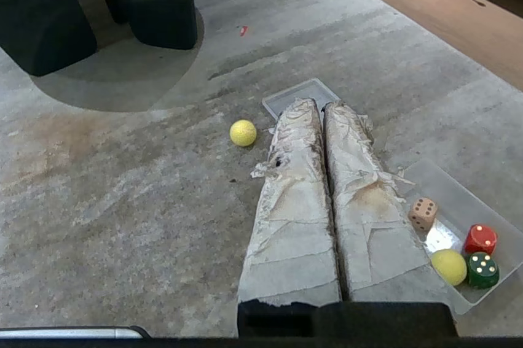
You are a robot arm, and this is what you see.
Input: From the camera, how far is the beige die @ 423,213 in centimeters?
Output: 76.8 centimetres.
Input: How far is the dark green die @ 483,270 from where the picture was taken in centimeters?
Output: 67.6 centimetres.
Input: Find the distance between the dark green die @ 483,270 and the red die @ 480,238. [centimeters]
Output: 6.5 centimetres.
